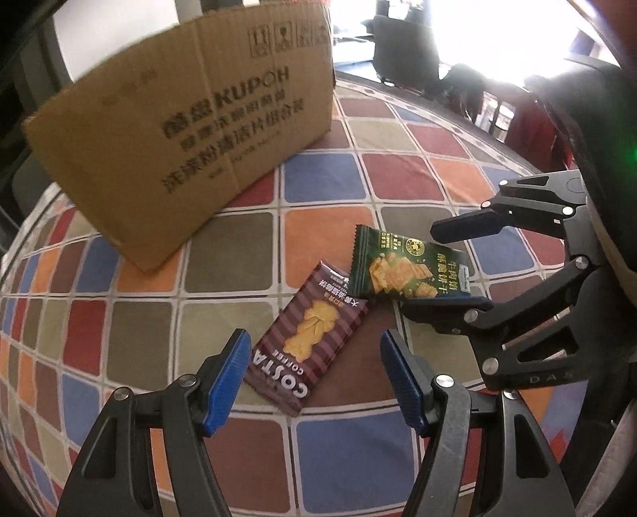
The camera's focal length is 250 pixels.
Question: relative to the cardboard box at pixel <175, 124>, is the maroon biscuit packet left or right in the picture?
[1] left
[2] right
Answer: [2] right

Question: Is the gripper opening of 2in too narrow to fit around the maroon biscuit packet?
[1] Yes
[2] No
Answer: [2] No

Question: With respect to the picture, does the maroon biscuit packet head down or up to reach the cardboard box at pixel <175, 124>?
[1] up
[2] down
Answer: [1] up

